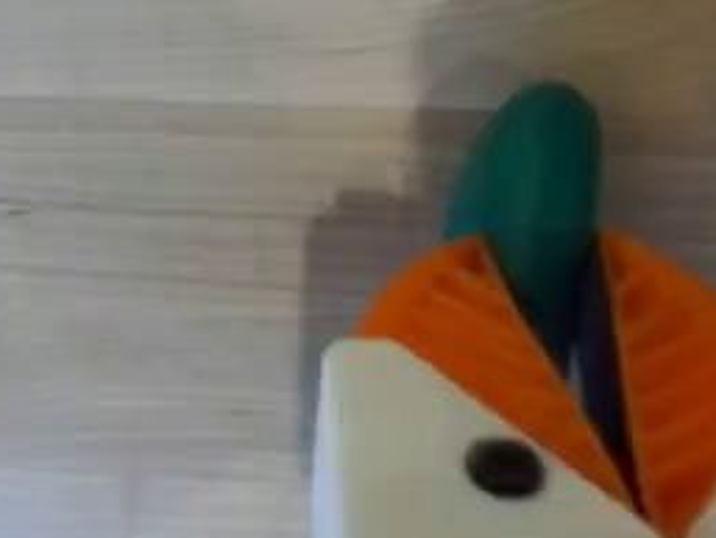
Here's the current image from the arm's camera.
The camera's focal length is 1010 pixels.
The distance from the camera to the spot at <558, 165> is 203 millimetres.
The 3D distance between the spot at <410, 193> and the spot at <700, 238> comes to 64 millimetres.
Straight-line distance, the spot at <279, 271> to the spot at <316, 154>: 28 millimetres.
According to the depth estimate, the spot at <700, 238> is 226 millimetres from the camera.
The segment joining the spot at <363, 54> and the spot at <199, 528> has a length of 123 millimetres.
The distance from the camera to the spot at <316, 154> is 220 millimetres.
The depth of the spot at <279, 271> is 229 millimetres.
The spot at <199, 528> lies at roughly 252 millimetres from the camera.
